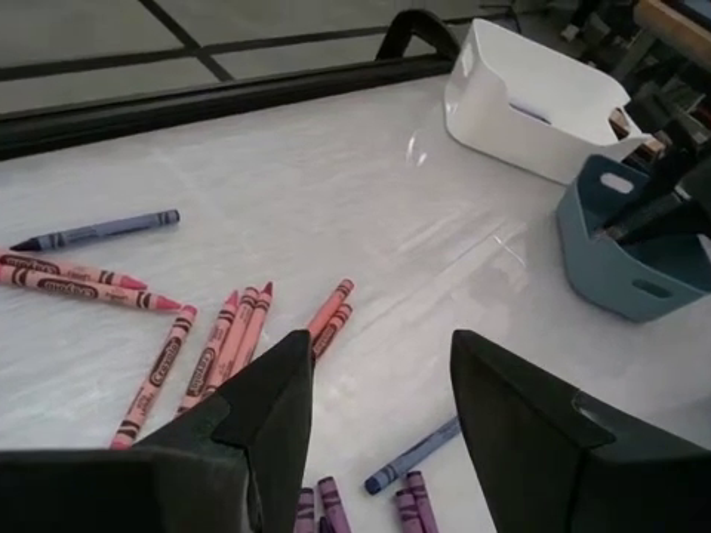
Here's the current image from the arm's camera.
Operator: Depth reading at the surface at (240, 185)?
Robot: 340mm
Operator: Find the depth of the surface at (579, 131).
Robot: 581mm
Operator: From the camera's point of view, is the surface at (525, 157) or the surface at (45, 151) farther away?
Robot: the surface at (525, 157)
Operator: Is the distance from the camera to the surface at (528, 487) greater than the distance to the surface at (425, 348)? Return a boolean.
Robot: false
